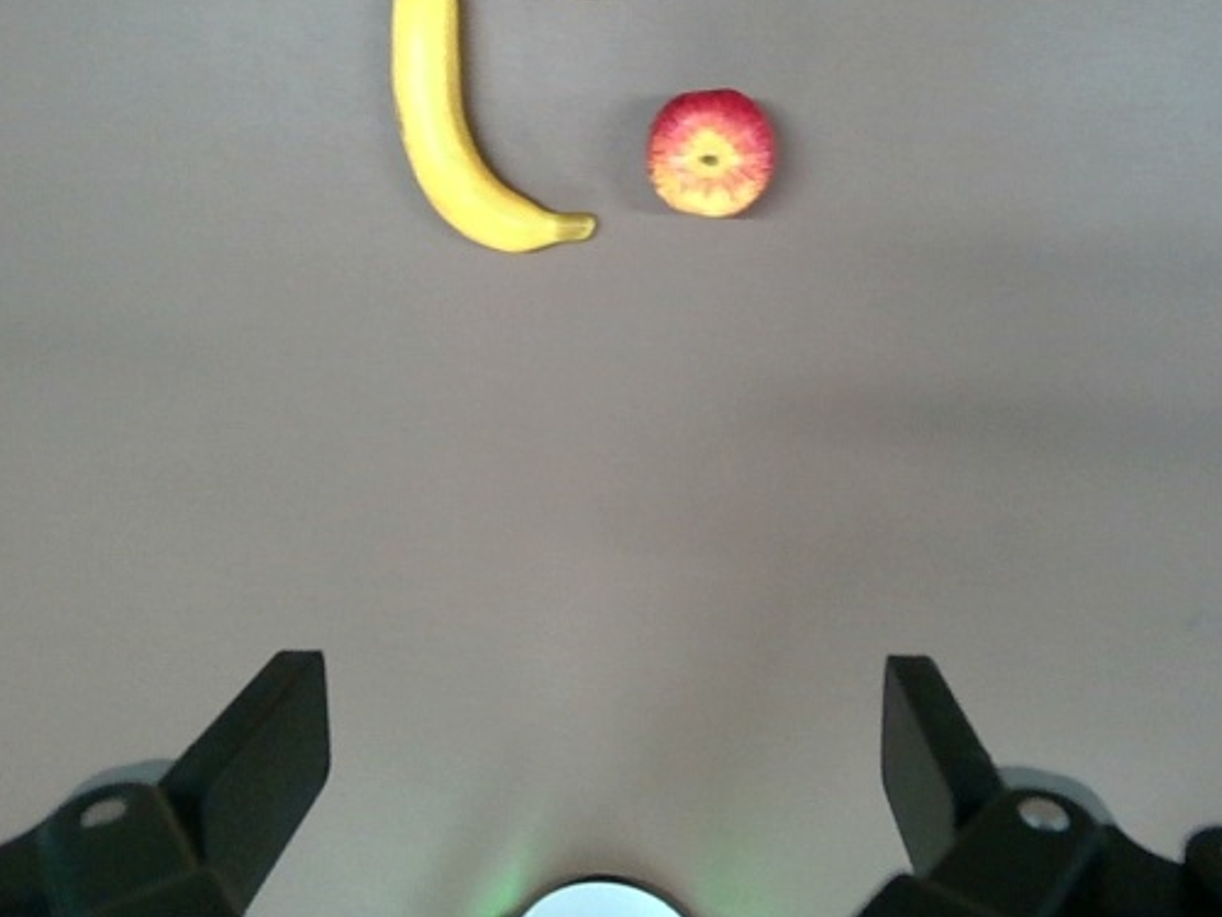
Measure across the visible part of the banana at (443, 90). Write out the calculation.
Real span ≈ 16.6 cm
Opposite edges: (393, 1), (534, 249)
Apparent span = √((534 − 393)² + (249 − 1)²) = 285 px
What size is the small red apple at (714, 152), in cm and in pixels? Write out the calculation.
Real span ≈ 7.1 cm
Opposite edges: (647, 152), (774, 152)
Apparent span = 774 − 647 = 127 px
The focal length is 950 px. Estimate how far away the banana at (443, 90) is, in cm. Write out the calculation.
Depth = focal length × real span ÷ apparent span = 950 × 16.6 ÷ 285 = 55.3 cm
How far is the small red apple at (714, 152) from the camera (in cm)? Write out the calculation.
Depth = focal length × real span ÷ apparent span = 950 × 7.1 ÷ 127 = 53.1 cm
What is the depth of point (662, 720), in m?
0.685
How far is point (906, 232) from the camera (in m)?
0.592
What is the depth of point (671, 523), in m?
0.647
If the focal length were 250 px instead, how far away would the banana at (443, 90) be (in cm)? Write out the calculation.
Depth = focal length × real span ÷ apparent span = 250 × 16.6 ÷ 285 = 14.6 cm
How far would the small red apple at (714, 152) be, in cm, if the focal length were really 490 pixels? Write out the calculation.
Depth = focal length × real span ÷ apparent span = 490 × 7.1 ÷ 127 = 27.4 cm
